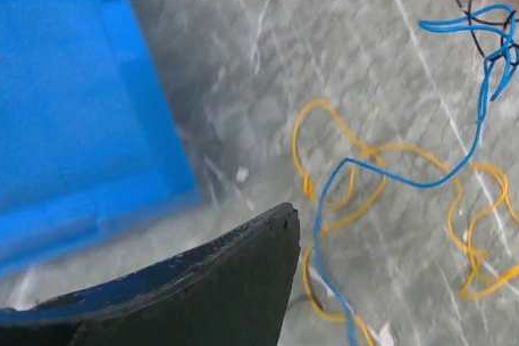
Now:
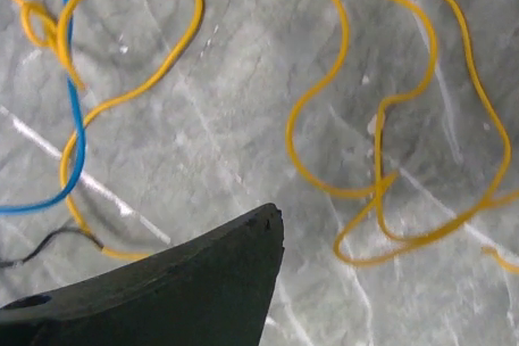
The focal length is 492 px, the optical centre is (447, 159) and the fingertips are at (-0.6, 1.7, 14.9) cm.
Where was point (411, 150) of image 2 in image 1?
[486, 249]
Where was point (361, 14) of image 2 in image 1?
[456, 181]
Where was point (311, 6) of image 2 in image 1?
[434, 177]
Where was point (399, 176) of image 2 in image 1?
[481, 264]
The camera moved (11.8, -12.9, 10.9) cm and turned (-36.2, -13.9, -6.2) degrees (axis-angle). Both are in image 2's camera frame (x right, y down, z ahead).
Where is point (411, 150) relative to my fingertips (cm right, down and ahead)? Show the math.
Same point in image 1: (486, 249)
Lens distortion: small
With the camera's turn undone = (486, 249) rotated by (36.2, 13.9, 6.2) degrees = (632, -72)
Disparity in y = -72 − 150 = -222 px
Pixels from centre = -72 − 159 = -231 px
Depth = (focal length × move down − pixels from centre × move ahead) / disparity = (492 × (-12.9) − (-231) × 10.9) / (-222) = (-6346.8 − (-2517.9)) / (-222) = -3828.9 / (-222) = 17.2 cm
Right of the camera = (x − centre x) × depth / focal length = (411 − 447) × 17.2 / 492 = -1.3 cm
Down from the camera = (y − centre y) × depth / focal length = (150 − 159) × 17.2 / 492 = -0.3 cm
From the fingertips = (right, down, depth) − fingertips = (-1.3, -0.3, 17.2) − (-0.6, 1.7, 14.9) = (-0.7, -2.0, 2.3) cm
Would closing now pinch that exact spot? no
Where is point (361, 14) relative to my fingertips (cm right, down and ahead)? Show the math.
Same point in image 1: (456, 181)
Lens distortion: small
With the camera's turn undone = (456, 181) rotated by (36.2, 13.9, 6.2) degrees = (615, -167)
Disparity in x = 615 − 361 = 254 px
Pixels from centre = 615 − 447 = 168 px
Depth = (focal length × move right − pixels from centre × move ahead) / disparity = (492 × 11.8 − 168 × 10.9) / 254 = (5805.6 − 1831.2) / 254 = 3974.4 / 254 = 15.6 cm
Right of the camera = (x − centre x) × depth / focal length = (361 − 447) × 15.6 / 492 = -2.7 cm
Down from the camera = (y − centre y) × depth / focal length = (14 − 159) × 15.6 / 492 = -4.6 cm
From the fingertips = (right, down, depth) − fingertips = (-2.7, -4.6, 15.6) − (-0.6, 1.7, 14.9) = (-2.1, -6.3, 0.7) cm
Would closing now pinch that exact spot? no
